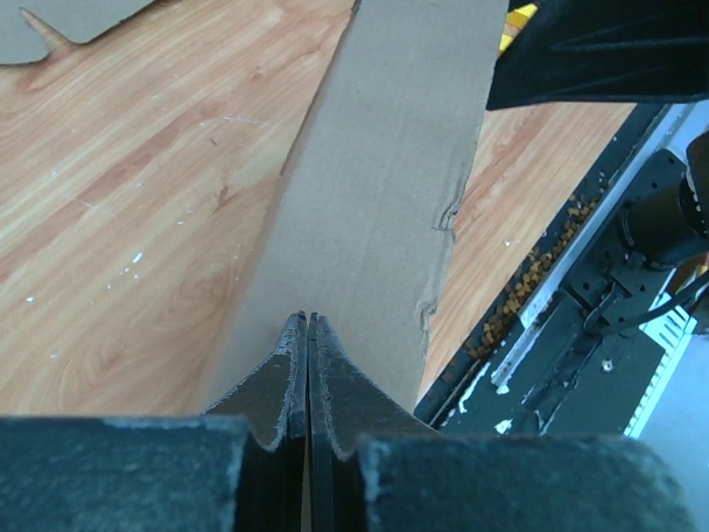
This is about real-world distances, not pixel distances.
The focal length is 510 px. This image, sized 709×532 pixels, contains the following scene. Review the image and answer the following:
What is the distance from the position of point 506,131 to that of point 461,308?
0.178m

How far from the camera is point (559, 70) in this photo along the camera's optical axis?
0.637 feet

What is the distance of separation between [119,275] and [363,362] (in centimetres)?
23.7

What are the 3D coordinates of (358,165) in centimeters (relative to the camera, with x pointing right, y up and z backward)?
(0.1, 3.4, -17.3)

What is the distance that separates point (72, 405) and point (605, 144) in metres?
0.502

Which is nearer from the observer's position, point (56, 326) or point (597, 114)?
point (56, 326)

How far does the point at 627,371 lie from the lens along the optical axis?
1.379ft

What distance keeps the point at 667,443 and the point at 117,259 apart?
0.440 meters

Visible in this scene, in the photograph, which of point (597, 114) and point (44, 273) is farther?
point (597, 114)

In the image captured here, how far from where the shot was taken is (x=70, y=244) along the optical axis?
0.319 m

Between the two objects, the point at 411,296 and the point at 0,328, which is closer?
the point at 411,296

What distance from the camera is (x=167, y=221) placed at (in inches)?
13.57

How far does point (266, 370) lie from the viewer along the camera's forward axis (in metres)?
0.100

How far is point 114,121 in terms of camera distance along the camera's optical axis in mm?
354

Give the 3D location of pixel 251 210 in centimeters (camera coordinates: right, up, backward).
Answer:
(-7.7, 4.1, -36.7)

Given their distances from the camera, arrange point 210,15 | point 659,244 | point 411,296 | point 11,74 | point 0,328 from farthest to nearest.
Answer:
point 659,244 > point 210,15 > point 11,74 > point 0,328 > point 411,296

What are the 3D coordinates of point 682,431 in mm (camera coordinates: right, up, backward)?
(262, -133, -423)

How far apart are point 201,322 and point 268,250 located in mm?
195

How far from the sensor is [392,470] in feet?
0.108

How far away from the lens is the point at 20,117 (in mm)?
333

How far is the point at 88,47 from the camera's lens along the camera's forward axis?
36.4cm

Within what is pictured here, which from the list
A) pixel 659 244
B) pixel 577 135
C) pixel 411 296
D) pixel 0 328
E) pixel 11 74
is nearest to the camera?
pixel 411 296

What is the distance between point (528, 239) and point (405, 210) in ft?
0.969
